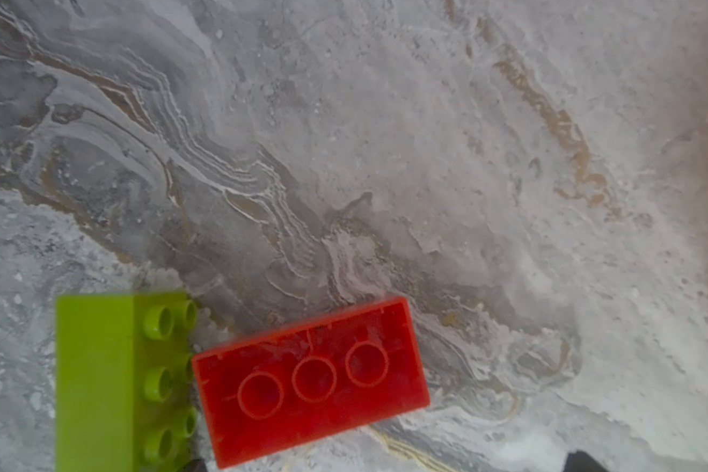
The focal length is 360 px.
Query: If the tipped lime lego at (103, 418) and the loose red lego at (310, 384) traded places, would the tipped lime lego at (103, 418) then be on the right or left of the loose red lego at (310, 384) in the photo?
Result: Right
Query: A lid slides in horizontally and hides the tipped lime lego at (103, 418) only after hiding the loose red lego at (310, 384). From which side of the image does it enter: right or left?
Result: Right
